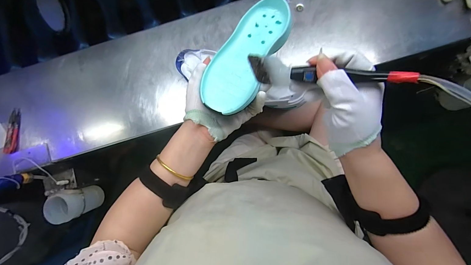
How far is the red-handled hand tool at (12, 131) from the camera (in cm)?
51.2
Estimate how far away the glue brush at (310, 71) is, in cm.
23.7
